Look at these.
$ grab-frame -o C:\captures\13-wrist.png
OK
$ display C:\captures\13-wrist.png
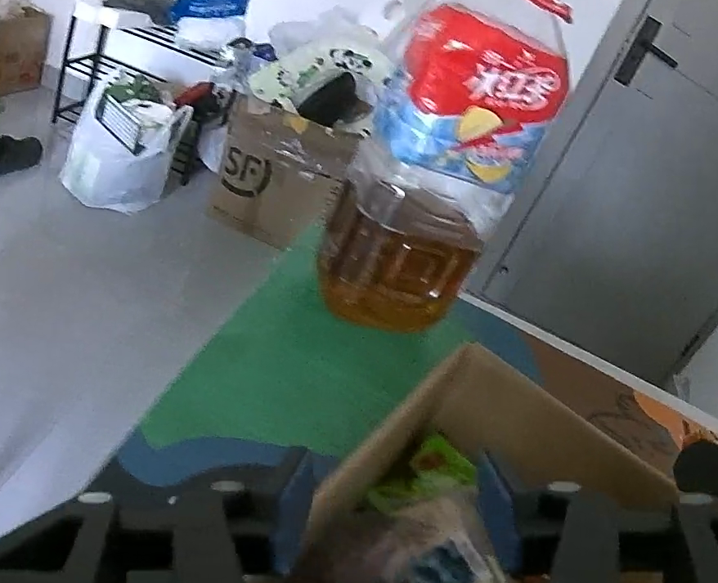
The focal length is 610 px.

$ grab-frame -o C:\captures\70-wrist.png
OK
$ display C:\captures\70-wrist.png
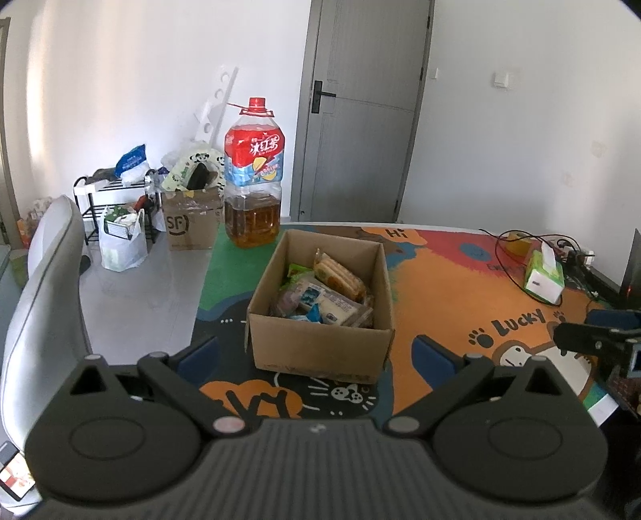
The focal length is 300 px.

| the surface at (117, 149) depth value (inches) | 65.7 |
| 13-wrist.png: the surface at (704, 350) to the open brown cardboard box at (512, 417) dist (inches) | 79.0 |
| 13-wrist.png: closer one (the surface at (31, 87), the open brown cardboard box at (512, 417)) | open brown cardboard box at (512, 417) |
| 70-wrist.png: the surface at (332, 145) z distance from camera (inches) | 78.4 |
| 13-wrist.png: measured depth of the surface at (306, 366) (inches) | 16.0 |
